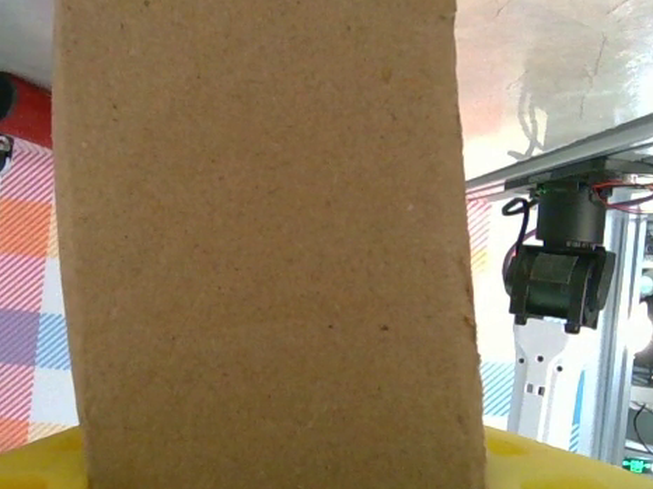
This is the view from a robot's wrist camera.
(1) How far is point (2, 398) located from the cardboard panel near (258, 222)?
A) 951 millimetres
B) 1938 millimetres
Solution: A)
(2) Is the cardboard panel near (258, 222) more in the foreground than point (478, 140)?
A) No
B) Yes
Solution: B)
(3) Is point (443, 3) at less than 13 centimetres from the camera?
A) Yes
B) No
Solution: A)
